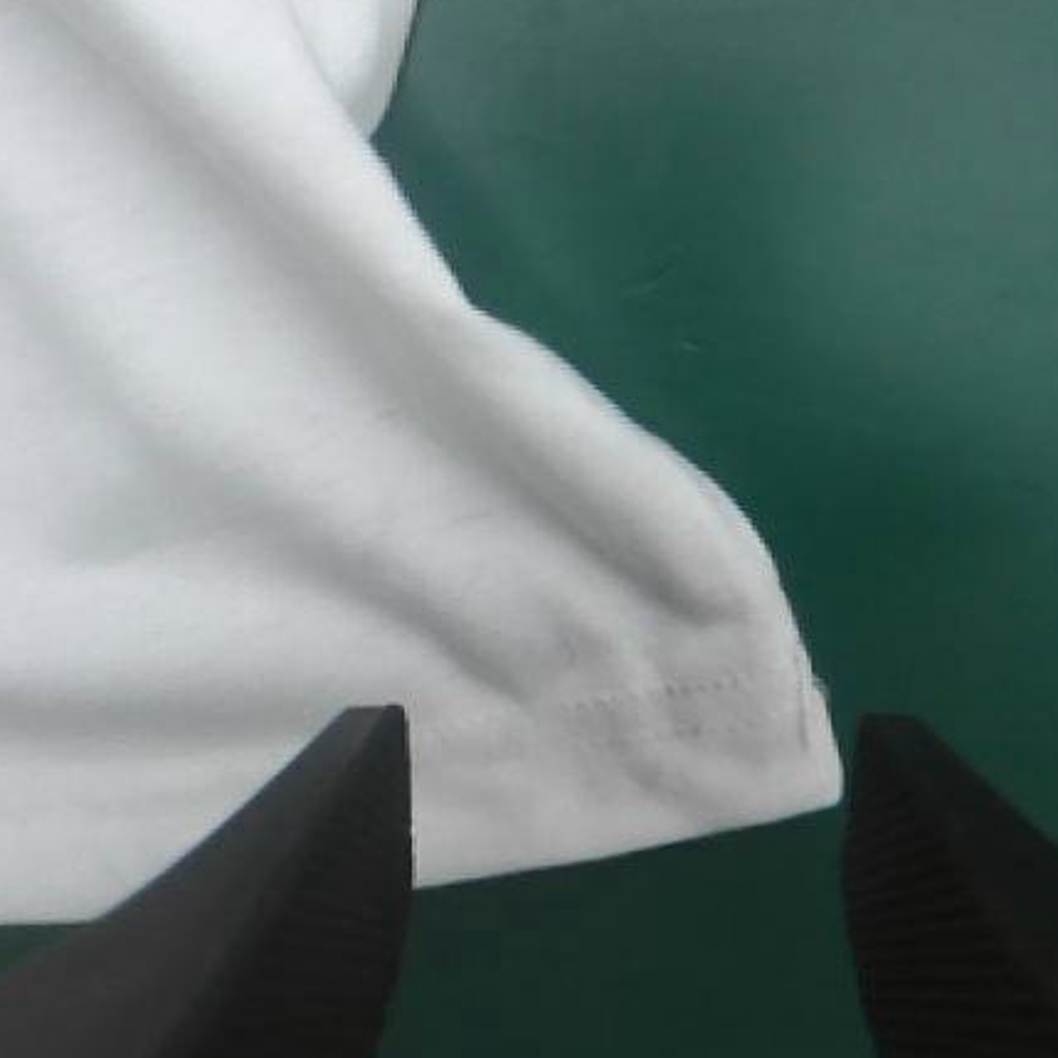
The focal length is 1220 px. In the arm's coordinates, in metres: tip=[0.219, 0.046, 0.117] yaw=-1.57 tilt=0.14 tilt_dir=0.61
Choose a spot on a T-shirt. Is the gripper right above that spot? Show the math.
T-shirt: at (72, 200)
Spot straight below the gripper: (649, 654)
Error right in the picture ~ -0.071 m
Error up in the picture ~ 0.056 m
Picture right, in the arm's axes = (cos(yaw), sin(yaw)) = (cos(-1.57), sin(-1.57)) = (0.001, -1.000)
Picture up, in the arm's axes = (-sin(yaw), cos(yaw)) = (1.000, 0.001)
Move = error right * picture right + error up * picture up = -0.071 * (0.001, -1.000) + 0.056 * (1.000, 0.001) = (0.056, 0.071) m
Goal = tip + move = (0.219, 0.046) + (0.056, 0.071) = (0.275, 0.117) m
Length of the move = sqrt(0.056**2 + 0.071**2) = 0.090 m
Lined up (within 0.02 m)? 0.090 >= 0.02, so no
